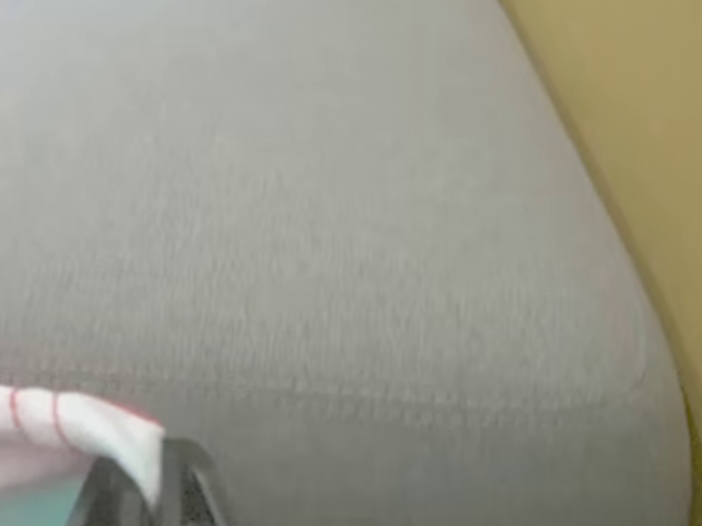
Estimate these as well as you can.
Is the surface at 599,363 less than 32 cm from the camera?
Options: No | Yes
No

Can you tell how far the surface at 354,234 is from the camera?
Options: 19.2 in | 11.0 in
19.2 in

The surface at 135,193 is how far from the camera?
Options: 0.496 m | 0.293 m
0.496 m

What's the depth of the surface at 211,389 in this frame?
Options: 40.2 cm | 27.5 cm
40.2 cm

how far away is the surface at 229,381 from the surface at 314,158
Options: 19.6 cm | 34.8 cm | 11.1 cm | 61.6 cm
19.6 cm

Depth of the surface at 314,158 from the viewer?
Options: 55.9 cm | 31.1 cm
55.9 cm

